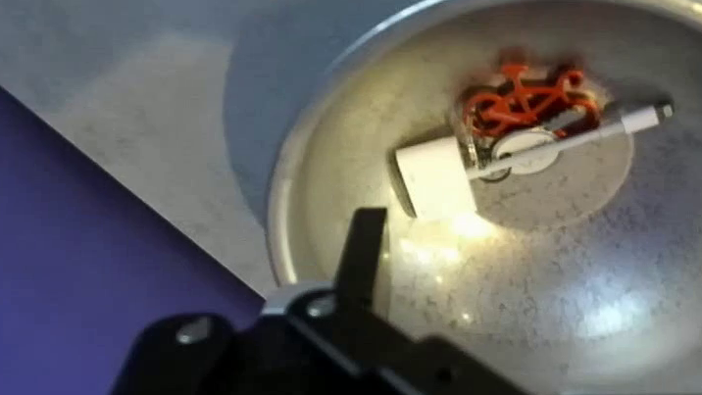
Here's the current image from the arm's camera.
the surface at (110, 305) compared to the surface at (474, 268), nearer: the surface at (474, 268)
real distance the surface at (460, 38) to the bowl seen at (658, 218): 12.0 cm
front-most of the surface at (639, 30), the surface at (115, 26): the surface at (639, 30)
